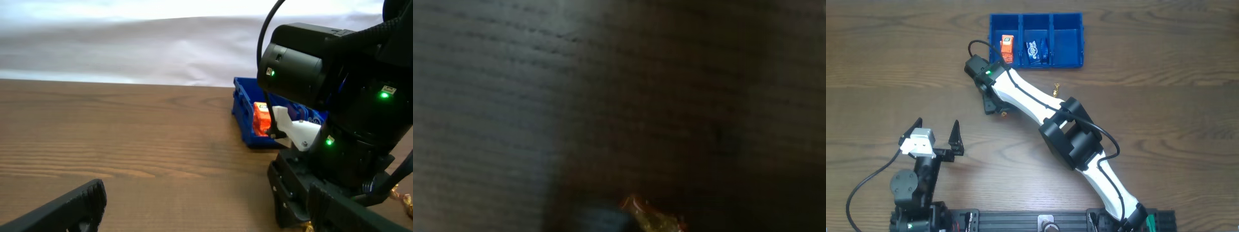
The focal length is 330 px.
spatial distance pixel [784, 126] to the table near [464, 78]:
8 cm
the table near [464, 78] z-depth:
9 cm
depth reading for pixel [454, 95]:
9 cm
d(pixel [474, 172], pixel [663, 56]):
6 cm
